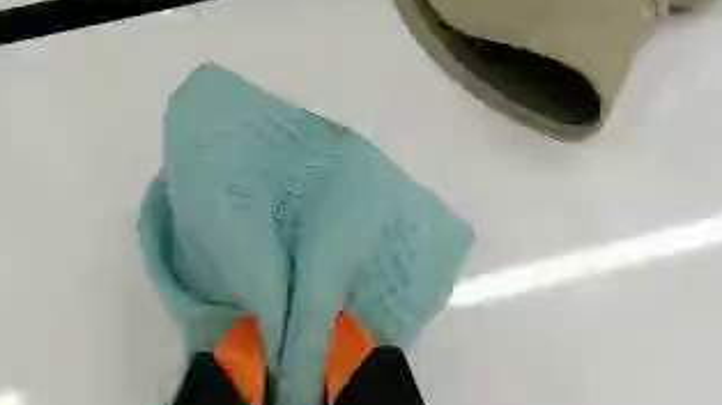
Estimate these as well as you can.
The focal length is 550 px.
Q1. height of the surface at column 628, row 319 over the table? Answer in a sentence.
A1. Its height is 0.0 inches.

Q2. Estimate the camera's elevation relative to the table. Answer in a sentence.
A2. It's 8.6 inches up.

